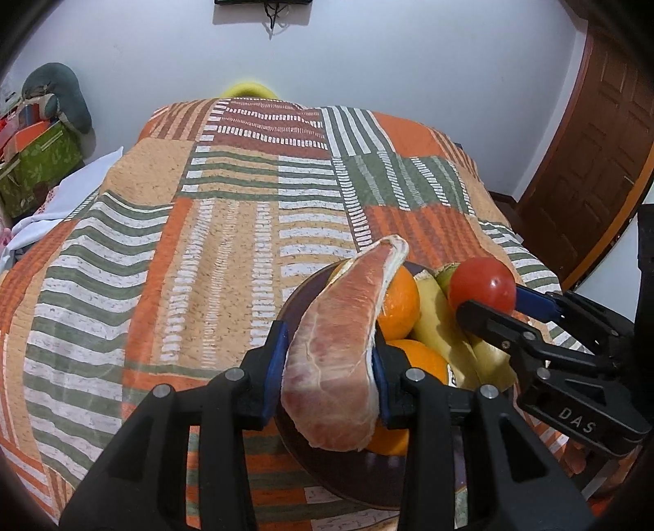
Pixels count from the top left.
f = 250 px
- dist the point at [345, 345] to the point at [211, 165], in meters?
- 0.284m
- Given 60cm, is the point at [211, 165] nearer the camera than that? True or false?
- true
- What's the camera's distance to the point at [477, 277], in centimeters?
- 13.0cm
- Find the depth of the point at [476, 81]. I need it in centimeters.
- 95.8cm
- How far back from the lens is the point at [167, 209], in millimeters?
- 223mm
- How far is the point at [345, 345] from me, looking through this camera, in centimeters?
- 9.6cm
